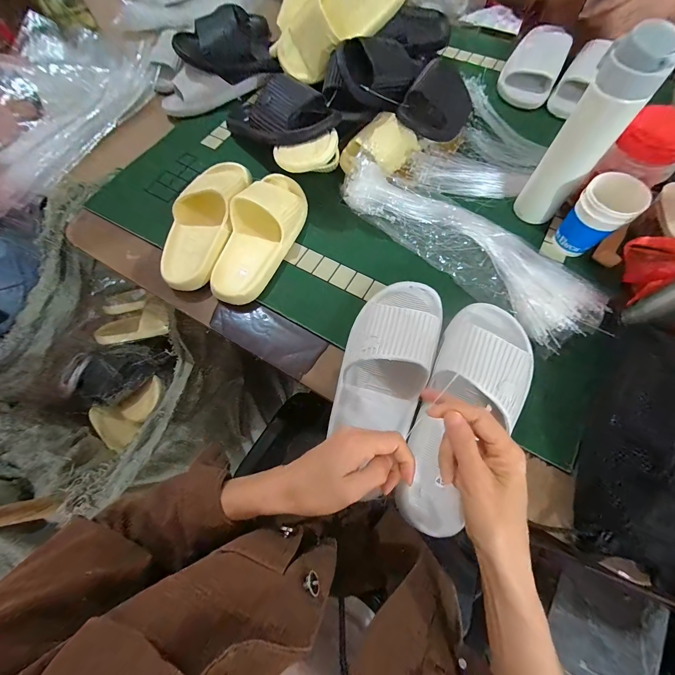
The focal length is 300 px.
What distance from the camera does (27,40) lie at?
74.0 cm

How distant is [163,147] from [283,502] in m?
0.739

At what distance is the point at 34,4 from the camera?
2.560 feet

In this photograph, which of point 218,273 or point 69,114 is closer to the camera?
point 218,273

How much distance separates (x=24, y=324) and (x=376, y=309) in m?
0.778

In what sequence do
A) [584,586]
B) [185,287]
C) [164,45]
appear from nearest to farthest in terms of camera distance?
[185,287]
[164,45]
[584,586]

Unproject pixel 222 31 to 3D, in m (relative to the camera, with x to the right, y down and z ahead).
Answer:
(-0.244, -0.649, 0.627)

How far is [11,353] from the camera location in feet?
2.223

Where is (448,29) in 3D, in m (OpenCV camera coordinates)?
(0.236, -0.657, 0.630)

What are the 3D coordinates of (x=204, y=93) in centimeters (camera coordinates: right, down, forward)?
(-29.6, -54.1, 65.5)

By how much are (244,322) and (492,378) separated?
1.101 ft

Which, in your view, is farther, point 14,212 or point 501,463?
point 14,212

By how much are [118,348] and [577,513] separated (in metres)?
0.916

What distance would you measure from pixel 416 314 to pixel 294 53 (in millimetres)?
608

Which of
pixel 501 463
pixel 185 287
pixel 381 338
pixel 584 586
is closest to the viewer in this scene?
pixel 501 463

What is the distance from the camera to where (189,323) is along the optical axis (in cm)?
62.2

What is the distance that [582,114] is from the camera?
1.223 feet

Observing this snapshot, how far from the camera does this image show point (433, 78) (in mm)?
507

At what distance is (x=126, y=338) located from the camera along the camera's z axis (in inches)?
28.36

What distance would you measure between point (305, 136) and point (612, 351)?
0.546 metres

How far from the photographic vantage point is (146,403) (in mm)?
693

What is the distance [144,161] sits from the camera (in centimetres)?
62.4

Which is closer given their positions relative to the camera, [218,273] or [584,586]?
[218,273]
